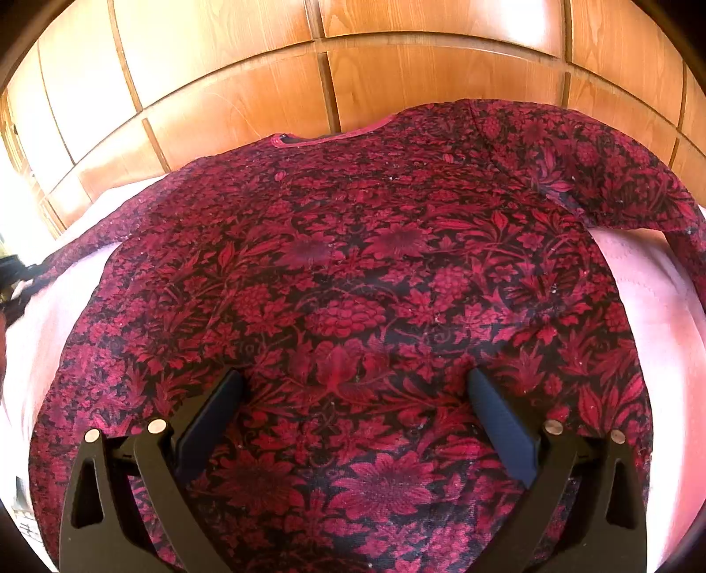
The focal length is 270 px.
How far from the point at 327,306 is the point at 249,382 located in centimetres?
5.1

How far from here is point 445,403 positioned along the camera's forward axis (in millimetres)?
97

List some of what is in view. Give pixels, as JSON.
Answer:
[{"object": "pale pink sheet", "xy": [653, 309]}]

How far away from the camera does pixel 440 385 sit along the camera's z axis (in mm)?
102

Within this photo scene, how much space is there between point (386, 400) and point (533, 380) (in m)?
0.06

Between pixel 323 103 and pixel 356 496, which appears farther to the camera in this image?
pixel 323 103

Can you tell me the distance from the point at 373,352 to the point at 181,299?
0.13 m

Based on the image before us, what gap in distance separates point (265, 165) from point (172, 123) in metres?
0.32

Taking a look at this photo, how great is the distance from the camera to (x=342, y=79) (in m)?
0.31

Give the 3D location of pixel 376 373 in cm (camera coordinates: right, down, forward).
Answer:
(1.0, 3.2, 10.7)

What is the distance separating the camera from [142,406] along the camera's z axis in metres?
0.11

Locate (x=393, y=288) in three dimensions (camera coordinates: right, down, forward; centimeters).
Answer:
(1.9, -0.3, 12.9)

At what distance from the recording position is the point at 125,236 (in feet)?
0.76

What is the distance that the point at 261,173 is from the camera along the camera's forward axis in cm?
24.8

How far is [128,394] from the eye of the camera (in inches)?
4.56

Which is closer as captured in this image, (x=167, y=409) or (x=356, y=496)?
(x=356, y=496)

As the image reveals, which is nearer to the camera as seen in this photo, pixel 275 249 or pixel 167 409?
pixel 167 409

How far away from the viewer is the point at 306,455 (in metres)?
0.09
